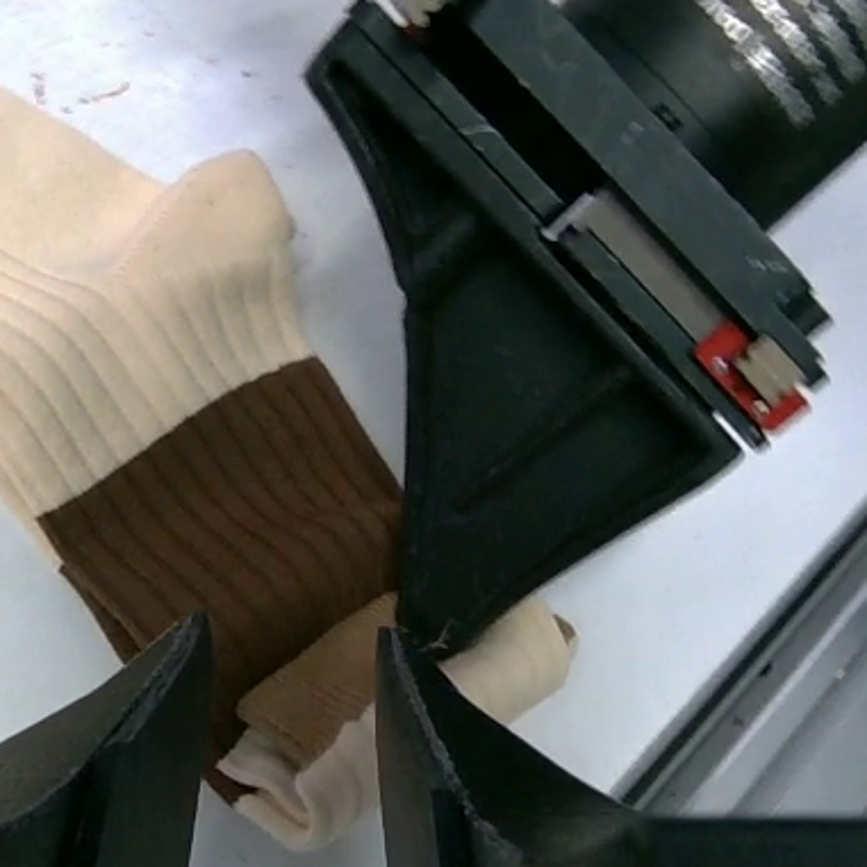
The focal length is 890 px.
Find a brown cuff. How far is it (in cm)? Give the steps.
Pixel: (256, 519)
Opposite edges: (114, 647), (384, 466)
Apparent size = sqrt((384 - 114)**2 + (647 - 466)**2) = 325 px
Real size ~ 7.7 cm
Distance = focal length * real size / apparent size = 890 * 7.7 / 325 = 21.1 cm
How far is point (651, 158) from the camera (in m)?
0.133
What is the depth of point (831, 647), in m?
0.253
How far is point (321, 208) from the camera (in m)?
0.237
